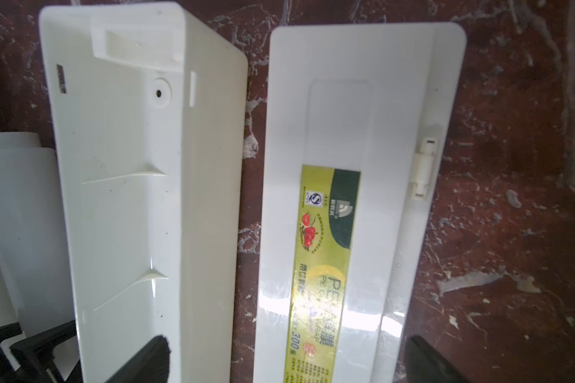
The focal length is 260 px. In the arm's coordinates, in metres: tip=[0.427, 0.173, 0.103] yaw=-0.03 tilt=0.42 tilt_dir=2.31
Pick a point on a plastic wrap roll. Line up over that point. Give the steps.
Plastic wrap roll: pixel (14, 179)
Spot straight below the gripper: (316, 278)
Gap right in the picture ≈ -0.236 m
Gap up in the picture ≈ 0.047 m
Picture right, in the arm's axes = (cos(yaw), sin(yaw)) = (cos(-0.03), sin(-0.03)) = (1.000, -0.030)
Picture up, in the arm's axes = (-sin(yaw), cos(yaw)) = (0.030, 1.000)
Move = gap right × picture right + gap up × picture up = -0.236 × (1.000, -0.030) + 0.047 × (0.030, 1.000) = (-0.235, 0.054) m
Target = tip + move = (0.427, 0.173) + (-0.235, 0.054) = (0.192, 0.227) m
Length of the move = √((-0.235)² + 0.054²) = 0.241 m
Lined up before the move (within 0.02 m)? 0.241 ≥ 0.02, so no
